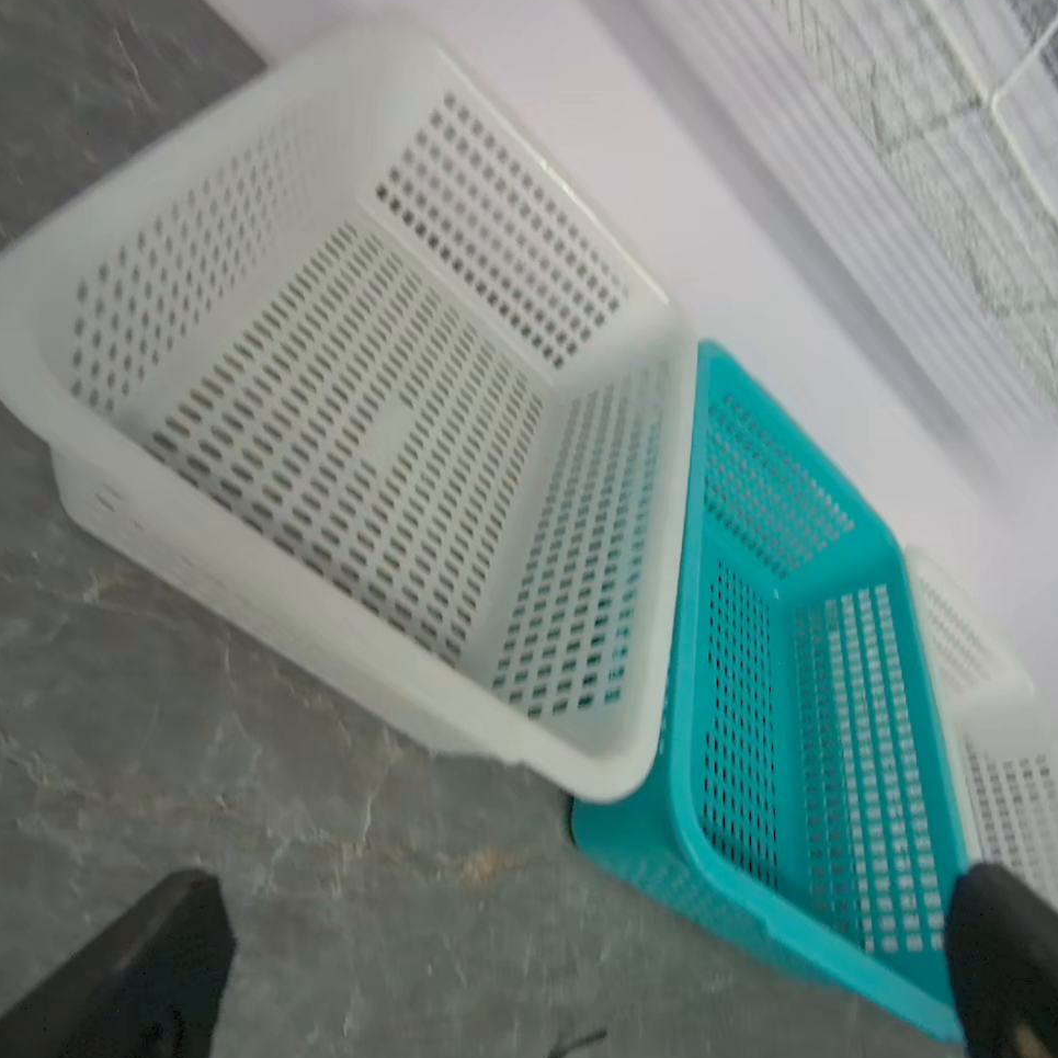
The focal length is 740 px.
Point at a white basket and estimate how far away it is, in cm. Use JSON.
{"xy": [343, 359], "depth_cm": 40.9}
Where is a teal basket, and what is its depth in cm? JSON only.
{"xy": [789, 829], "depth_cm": 51.2}
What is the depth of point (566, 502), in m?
0.441
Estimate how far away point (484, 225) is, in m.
0.483
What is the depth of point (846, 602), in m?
0.606
